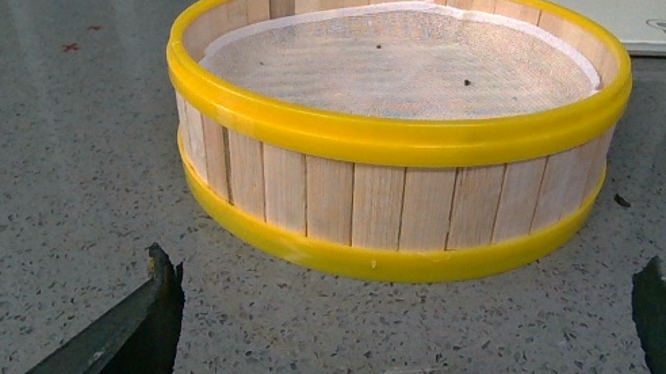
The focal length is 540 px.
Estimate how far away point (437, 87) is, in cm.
30.1
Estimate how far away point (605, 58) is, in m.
0.262
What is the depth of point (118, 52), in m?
0.402
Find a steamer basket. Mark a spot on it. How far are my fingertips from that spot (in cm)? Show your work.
Where the fingertips would meet: pixel (401, 290), depth ≈ 10.2 cm
Steamer basket: pixel (341, 194), depth ≈ 19.2 cm
Ahead = object depth - fingertip depth = 19.2 - 10.2 = 9.0 cm
Right of the fingertips ≈ -1.3 cm
Down from the fingertips ≈ -1.5 cm
Straight-line distance = sqrt(ahead^2 + right^2 + down^2) = sqrt(9.0^2 + (-1.3)^2 + (-1.5)^2) = 9.2 cm
